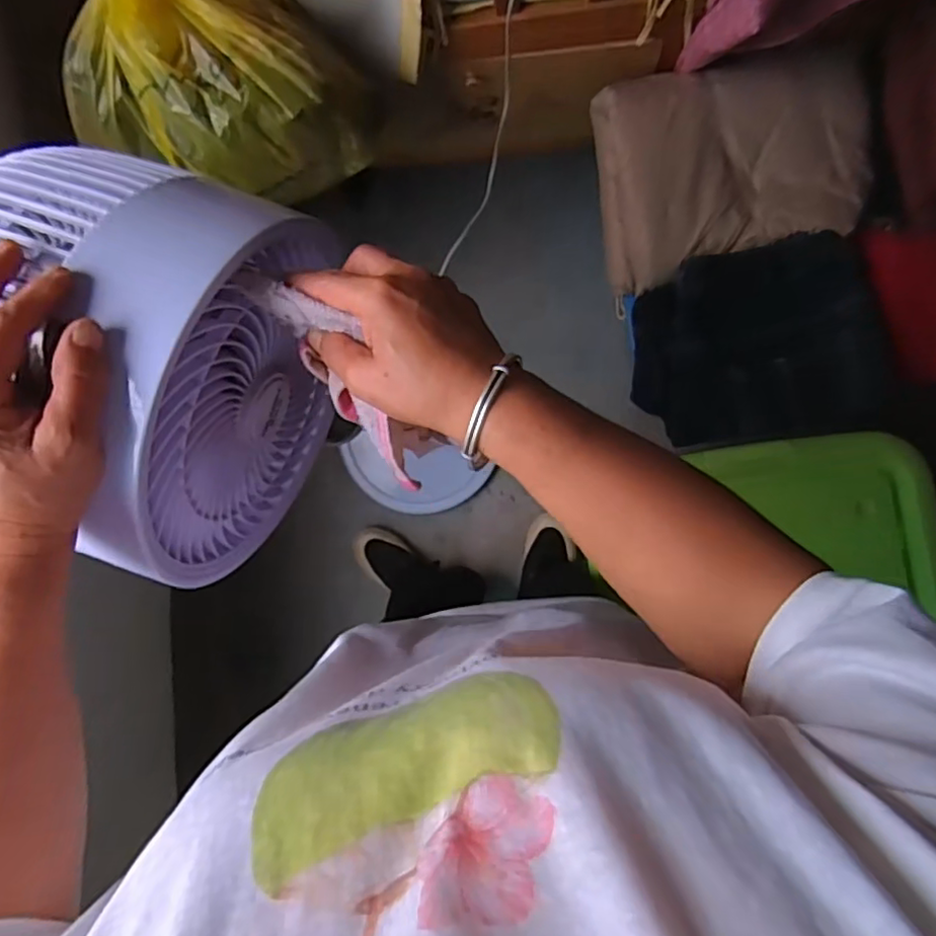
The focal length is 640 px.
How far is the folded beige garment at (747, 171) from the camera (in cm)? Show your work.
Endpoints: (598, 192), (870, 141)
True size ≈ 37.1 cm
Size in pixels = √((870 - 598)² + (192 - 141)²) = 277 px
Distance from the camera = focal length · true size / size in pixels = 640 · 37.1 / 277 = 85.7 cm
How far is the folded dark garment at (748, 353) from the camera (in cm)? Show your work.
Endpoints: (633, 350), (893, 350)
True size ≈ 34.6 cm
Size in pixels = 893 - 633 = 260 px
Distance from the camera = focal length · true size / size in pixels = 640 · 34.6 / 260 = 85.2 cm
